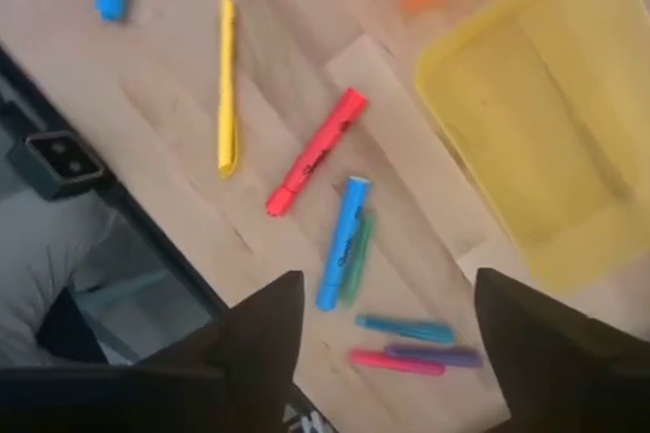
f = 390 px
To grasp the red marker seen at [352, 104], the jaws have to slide left.
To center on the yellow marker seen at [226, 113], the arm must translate left.
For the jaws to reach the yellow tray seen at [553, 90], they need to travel 13.7 cm to the right, 4.4 cm up and 21.1 cm forward.
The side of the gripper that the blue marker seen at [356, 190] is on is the left.
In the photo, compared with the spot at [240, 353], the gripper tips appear higher.
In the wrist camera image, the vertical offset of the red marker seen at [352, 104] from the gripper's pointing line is 3.4 cm up.
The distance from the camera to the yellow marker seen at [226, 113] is 30.8 cm.
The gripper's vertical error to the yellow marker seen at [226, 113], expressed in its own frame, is 2.6 cm up.
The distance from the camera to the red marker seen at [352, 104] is 29.1 cm.
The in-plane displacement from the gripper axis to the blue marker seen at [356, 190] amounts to 1.0 cm to the left and 3.2 cm down.
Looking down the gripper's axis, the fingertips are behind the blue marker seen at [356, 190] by 20.2 cm.
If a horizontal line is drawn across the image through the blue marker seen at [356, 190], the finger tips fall below it.
